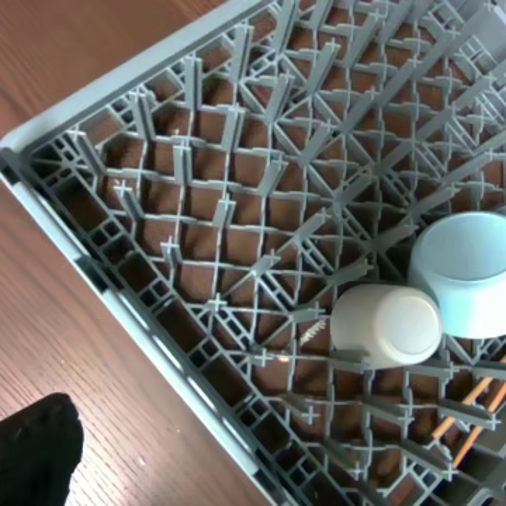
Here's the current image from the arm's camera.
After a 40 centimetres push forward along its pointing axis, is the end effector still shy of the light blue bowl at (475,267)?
No

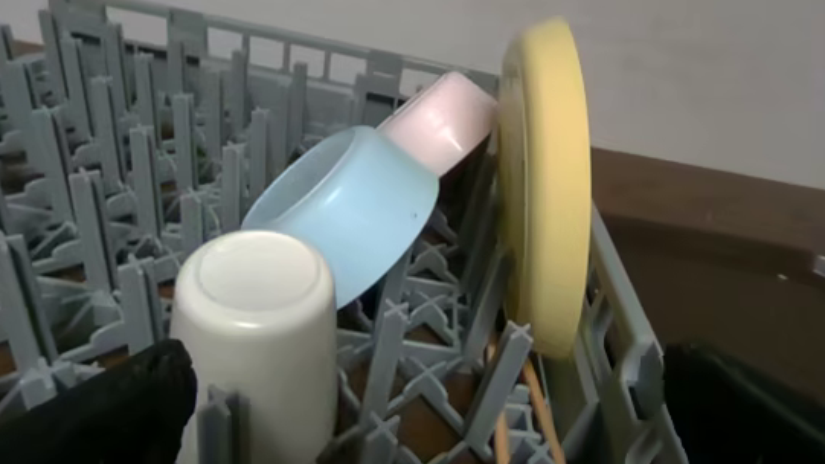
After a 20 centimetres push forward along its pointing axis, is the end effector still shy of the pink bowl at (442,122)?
Yes

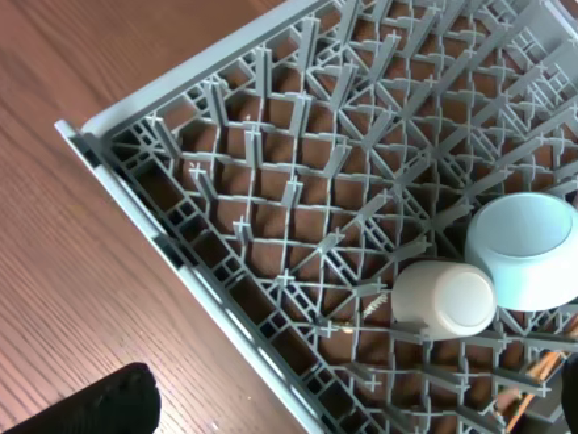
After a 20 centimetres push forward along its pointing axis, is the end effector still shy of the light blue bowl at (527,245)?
Yes

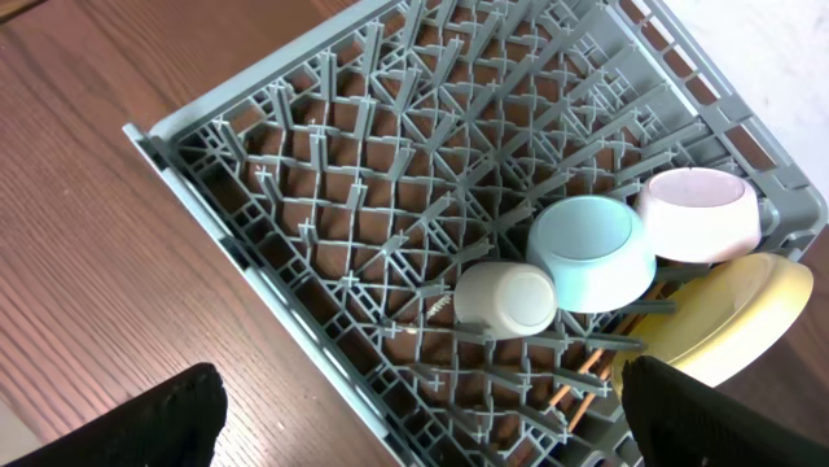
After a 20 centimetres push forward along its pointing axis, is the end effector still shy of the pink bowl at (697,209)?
Yes

